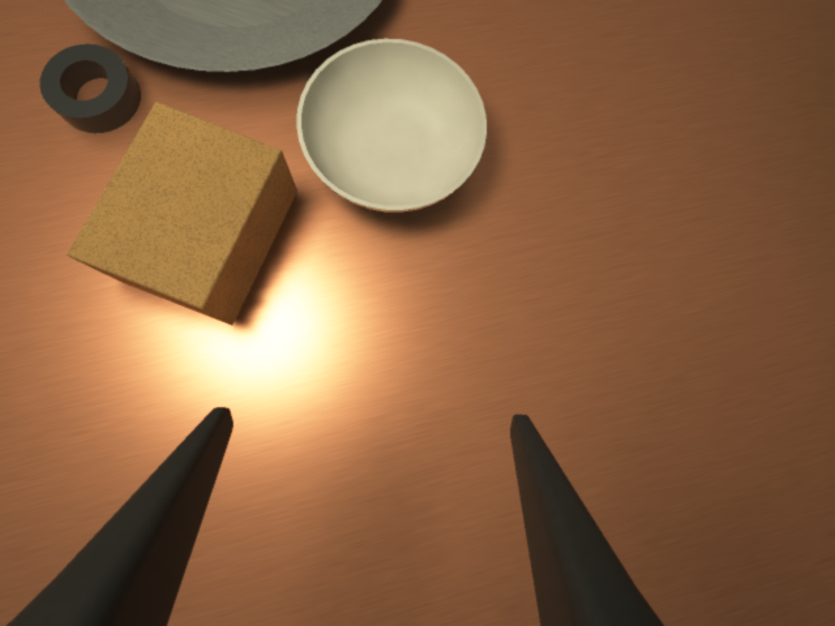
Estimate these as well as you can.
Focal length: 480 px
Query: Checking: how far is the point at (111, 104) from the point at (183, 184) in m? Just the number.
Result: 0.11
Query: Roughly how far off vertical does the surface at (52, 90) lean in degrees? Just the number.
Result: 90
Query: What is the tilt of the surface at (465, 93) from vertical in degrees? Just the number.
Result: 21
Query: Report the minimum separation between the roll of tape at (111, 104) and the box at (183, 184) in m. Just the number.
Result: 0.05
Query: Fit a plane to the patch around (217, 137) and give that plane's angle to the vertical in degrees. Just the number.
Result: 90
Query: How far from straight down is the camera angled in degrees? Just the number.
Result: 12
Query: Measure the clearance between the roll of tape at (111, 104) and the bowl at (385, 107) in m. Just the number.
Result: 0.13
